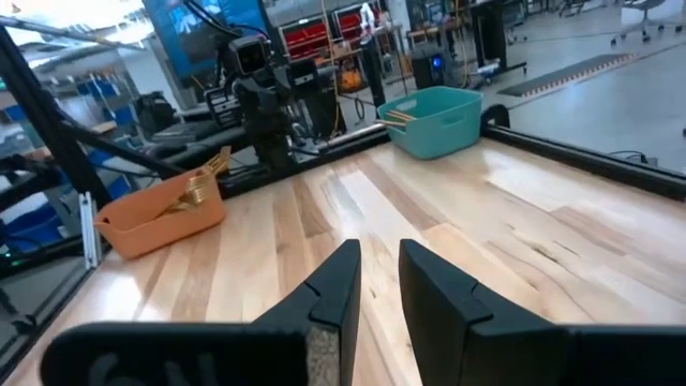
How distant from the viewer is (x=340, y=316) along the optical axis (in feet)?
0.20

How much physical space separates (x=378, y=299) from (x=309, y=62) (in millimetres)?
432

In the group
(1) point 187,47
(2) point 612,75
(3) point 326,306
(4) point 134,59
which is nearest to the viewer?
(3) point 326,306

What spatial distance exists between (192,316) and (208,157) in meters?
0.82

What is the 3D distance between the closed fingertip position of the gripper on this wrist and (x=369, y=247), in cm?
31.0

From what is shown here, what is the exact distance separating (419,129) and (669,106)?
117.51 inches

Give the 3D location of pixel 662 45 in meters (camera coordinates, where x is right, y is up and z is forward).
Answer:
(3.283, 1.555, 3.630)

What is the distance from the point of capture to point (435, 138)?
1.939ft

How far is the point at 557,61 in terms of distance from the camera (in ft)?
13.54

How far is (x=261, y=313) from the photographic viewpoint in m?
0.36

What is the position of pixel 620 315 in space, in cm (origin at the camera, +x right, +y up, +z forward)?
(19.4, -8.8, 24.8)

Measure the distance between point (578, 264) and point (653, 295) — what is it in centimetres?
5.4

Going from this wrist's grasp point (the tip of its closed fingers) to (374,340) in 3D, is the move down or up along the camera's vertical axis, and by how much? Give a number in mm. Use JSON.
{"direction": "down", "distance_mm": 103}

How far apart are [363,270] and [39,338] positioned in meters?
0.41

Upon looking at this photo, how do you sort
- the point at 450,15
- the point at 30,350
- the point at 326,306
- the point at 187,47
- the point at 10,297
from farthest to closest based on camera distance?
1. the point at 450,15
2. the point at 187,47
3. the point at 10,297
4. the point at 30,350
5. the point at 326,306

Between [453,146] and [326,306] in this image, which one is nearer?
[326,306]

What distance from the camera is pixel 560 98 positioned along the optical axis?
10.927ft

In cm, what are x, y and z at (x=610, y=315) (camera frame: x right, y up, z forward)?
(18.9, -8.9, 25.1)

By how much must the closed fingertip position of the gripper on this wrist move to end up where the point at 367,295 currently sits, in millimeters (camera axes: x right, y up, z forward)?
(6, -81, 232)

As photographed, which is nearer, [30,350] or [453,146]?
[30,350]

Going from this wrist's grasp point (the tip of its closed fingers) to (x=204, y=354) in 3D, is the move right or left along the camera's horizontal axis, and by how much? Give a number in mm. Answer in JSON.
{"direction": "left", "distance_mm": 25}

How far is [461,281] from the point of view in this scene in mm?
76

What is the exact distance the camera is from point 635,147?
2174mm

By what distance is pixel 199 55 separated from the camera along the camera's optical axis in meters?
1.67

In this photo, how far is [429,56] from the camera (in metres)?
4.28

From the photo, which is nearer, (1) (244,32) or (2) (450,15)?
(1) (244,32)

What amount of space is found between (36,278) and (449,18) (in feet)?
14.96
